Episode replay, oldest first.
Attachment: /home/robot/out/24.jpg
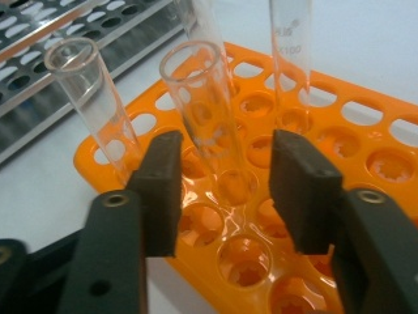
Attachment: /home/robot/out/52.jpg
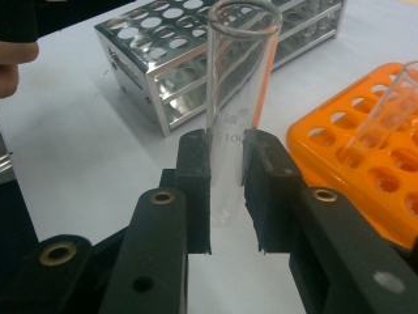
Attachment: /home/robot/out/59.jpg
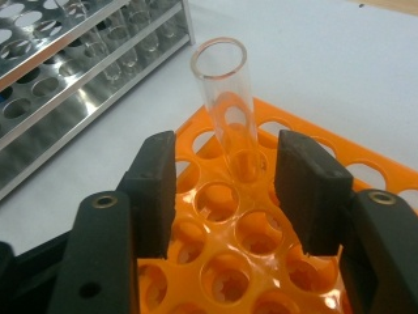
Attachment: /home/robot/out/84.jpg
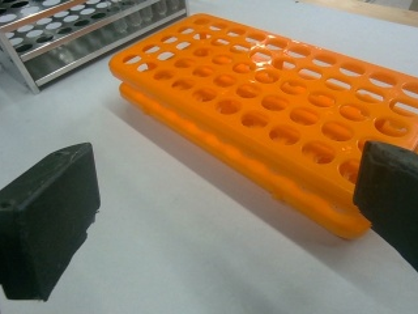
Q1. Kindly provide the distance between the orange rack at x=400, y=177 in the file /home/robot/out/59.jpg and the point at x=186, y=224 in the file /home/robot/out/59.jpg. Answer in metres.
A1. 0.093 m

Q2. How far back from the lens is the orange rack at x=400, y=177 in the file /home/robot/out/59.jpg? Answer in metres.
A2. 0.120 m

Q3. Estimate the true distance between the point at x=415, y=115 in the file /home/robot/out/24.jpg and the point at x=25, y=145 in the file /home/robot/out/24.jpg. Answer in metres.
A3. 0.269 m

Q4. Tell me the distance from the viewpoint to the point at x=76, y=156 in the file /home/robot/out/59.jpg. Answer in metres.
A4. 0.212 m

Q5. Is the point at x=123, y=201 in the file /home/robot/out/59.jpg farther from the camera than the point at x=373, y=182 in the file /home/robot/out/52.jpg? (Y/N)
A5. N

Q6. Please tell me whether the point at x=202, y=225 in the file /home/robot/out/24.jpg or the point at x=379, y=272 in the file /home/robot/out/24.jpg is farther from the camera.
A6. the point at x=202, y=225 in the file /home/robot/out/24.jpg

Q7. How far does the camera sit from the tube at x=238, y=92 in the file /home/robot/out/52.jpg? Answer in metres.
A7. 0.063 m

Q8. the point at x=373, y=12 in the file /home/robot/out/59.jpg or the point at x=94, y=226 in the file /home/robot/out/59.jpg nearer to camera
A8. the point at x=94, y=226 in the file /home/robot/out/59.jpg

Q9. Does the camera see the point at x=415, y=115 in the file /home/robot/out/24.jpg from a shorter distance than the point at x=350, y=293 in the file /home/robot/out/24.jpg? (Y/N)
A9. N

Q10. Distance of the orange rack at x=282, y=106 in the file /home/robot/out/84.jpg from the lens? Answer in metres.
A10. 0.194 m

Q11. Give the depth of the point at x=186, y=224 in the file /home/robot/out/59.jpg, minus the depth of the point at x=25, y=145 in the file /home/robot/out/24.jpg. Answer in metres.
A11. -0.112 m

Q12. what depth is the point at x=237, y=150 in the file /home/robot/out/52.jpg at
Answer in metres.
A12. 0.077 m

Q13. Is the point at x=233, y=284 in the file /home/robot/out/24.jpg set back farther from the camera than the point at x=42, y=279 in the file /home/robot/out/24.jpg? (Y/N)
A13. Y

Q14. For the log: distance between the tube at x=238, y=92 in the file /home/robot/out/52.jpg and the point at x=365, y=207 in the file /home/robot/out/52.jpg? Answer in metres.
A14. 0.136 m

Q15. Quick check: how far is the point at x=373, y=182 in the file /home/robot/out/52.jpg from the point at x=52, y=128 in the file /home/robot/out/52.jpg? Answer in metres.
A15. 0.290 m

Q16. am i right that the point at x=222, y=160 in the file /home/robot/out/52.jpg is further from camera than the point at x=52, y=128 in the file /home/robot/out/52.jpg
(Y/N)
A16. N

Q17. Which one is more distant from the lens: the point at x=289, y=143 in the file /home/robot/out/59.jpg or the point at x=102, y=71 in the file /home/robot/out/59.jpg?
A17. the point at x=102, y=71 in the file /home/robot/out/59.jpg

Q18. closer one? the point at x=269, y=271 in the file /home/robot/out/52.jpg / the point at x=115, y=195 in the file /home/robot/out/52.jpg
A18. the point at x=269, y=271 in the file /home/robot/out/52.jpg

